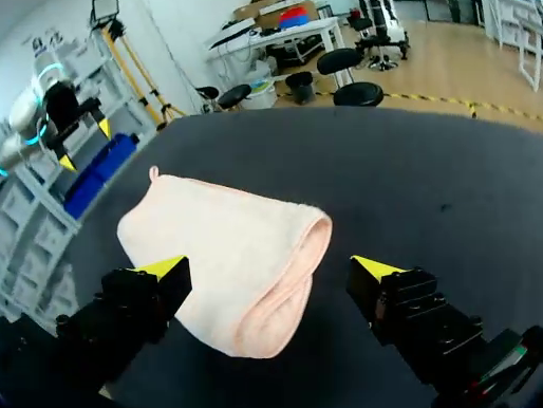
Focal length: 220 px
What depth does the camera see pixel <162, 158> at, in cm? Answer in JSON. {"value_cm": 61.8}
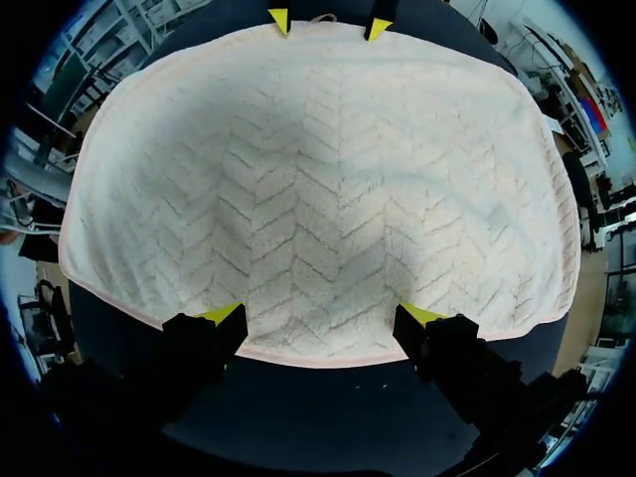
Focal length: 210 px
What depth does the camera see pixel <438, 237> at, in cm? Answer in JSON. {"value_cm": 11.3}
